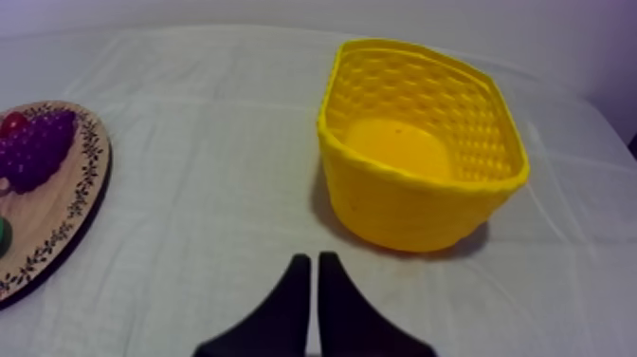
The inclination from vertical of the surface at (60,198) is 79 deg.
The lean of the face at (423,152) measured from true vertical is 90 deg.
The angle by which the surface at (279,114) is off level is 0 deg.
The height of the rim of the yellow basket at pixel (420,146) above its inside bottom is 0.10 m.
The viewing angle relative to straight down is 44 deg.
